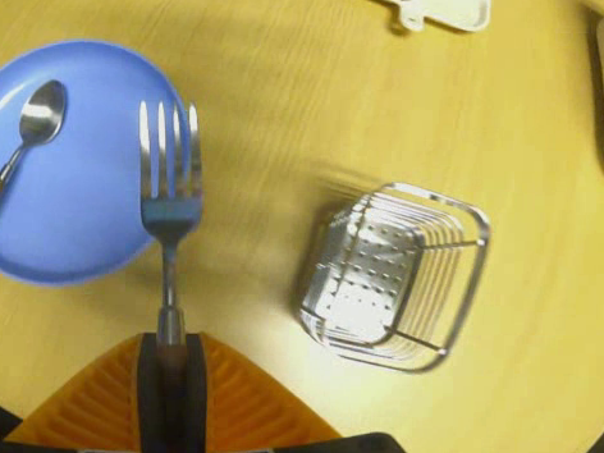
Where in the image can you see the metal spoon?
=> (7, 172)
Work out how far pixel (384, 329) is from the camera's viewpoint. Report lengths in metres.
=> 0.292 m
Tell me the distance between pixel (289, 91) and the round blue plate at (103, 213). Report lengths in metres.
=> 0.175 m
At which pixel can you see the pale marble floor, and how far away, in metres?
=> no pale marble floor visible
